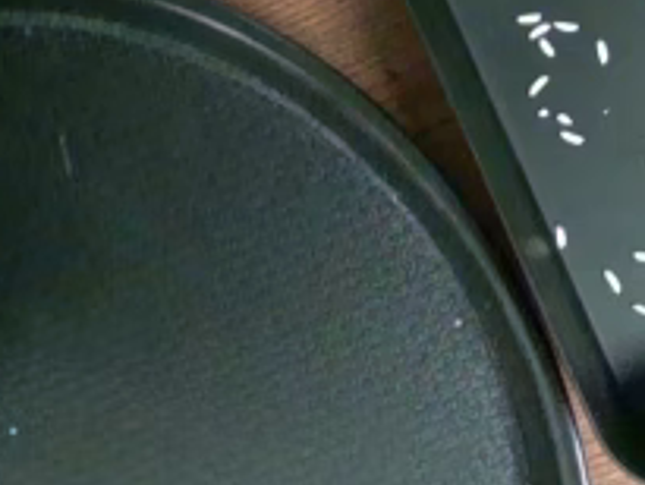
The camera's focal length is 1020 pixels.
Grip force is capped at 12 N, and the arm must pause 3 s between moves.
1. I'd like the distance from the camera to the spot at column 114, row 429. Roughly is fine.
0.33 metres
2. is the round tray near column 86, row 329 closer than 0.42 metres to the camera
Yes
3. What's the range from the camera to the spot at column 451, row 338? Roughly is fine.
0.30 metres
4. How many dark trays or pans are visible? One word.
Two
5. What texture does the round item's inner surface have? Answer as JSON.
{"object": "round item", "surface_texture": "finely bumpy"}
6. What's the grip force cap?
The grip force is capped at 12 N.
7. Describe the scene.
A large round dark tray or pan fills most of the view, resting on a brown wooden surface. To its right is part of a dark, straight-edged tray with small white rice-like grains scattered on it.
